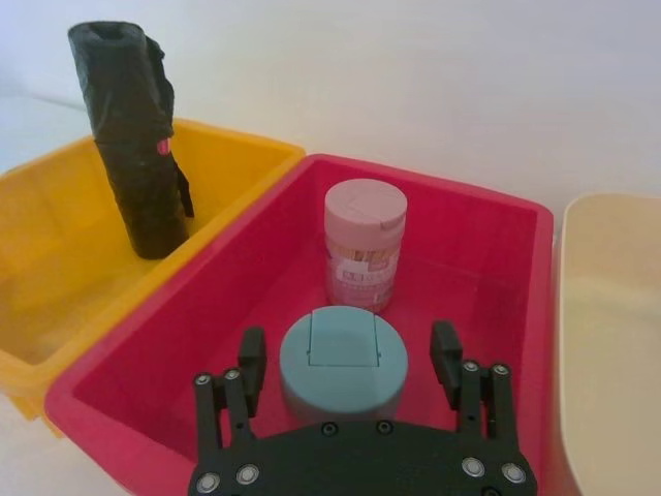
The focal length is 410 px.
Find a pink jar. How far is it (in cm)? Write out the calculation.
Position in the image: (364, 243)
Edge pixels: (326, 239), (400, 248)
Apparent size = sqrt((400 - 326)^2 + (248 - 239)^2) = 75 px
Actual size: about 4.6 cm
Distance from the camera = focal length * actual size / apparent size = 410 * 4.6 / 75 = 25.1 cm
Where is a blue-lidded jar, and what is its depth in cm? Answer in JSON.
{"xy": [343, 362], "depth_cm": 15.3}
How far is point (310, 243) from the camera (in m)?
0.338
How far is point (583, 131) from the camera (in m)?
0.319
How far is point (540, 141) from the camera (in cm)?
33.7
